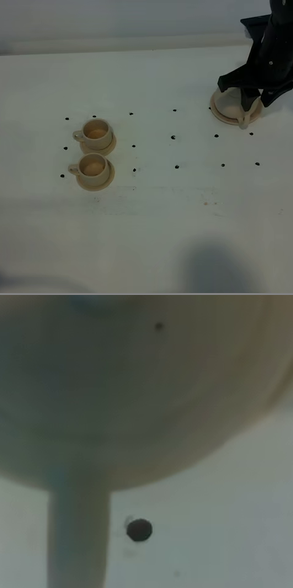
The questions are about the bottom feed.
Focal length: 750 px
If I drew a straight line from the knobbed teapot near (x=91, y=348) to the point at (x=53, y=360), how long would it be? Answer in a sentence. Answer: They're about 0.4 inches apart.
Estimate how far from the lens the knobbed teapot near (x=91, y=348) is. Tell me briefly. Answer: Approximately 7.6 inches.
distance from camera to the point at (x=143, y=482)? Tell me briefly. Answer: About 8.2 inches from the camera.
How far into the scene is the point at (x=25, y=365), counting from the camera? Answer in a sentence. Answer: The depth is 7.6 inches.
